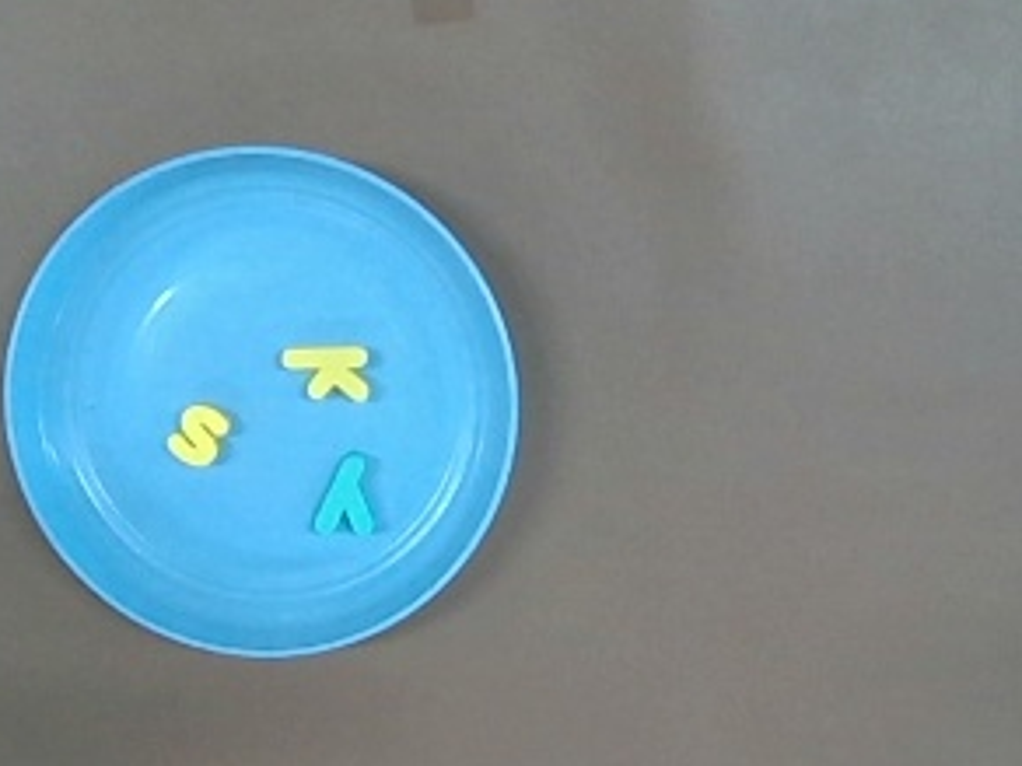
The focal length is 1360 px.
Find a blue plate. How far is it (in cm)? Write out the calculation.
Location: (260, 358)
Edges: (8, 402), (516, 402)
Size in pixels = 516 - 8 = 508 px
Real size ≈ 19.7 cm
Depth = focal length * real size / size in pixels = 1360 * 19.7 / 508 = 52.7 cm
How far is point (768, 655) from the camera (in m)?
0.569
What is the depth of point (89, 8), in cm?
52.1
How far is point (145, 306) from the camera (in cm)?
53.4
